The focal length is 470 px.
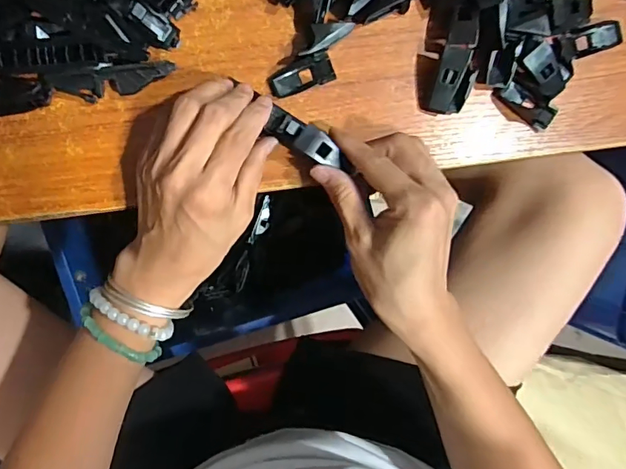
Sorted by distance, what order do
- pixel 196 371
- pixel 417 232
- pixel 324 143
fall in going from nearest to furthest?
1. pixel 417 232
2. pixel 324 143
3. pixel 196 371

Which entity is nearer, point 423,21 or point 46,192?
point 46,192

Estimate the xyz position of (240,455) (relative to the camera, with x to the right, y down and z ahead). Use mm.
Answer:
(-59, 174, 370)

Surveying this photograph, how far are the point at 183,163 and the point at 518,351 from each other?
1.138 feet

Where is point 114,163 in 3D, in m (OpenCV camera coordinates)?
(-0.132, -0.047, 0.294)

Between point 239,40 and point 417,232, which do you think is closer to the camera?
point 417,232

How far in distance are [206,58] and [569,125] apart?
0.249 m

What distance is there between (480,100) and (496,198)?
12.3 cm

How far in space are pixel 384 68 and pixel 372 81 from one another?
0.037 feet

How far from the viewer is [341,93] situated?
320 mm

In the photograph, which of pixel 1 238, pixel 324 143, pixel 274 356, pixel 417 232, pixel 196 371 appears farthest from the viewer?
pixel 274 356

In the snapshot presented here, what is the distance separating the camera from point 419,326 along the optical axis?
0.290m

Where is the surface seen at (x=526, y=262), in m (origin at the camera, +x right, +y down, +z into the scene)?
(0.172, 0.023, 0.425)

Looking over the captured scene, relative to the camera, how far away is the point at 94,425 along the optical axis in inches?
11.21

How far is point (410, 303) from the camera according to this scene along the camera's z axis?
284 mm

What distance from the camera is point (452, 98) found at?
0.324 metres

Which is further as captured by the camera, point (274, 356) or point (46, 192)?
point (274, 356)

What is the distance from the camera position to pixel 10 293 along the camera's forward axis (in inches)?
14.52

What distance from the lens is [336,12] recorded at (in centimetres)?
31.2

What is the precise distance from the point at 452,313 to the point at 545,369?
761 mm

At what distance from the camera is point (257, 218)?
2.353 ft

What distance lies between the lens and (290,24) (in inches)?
12.08

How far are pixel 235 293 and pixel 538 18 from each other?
51.2 cm
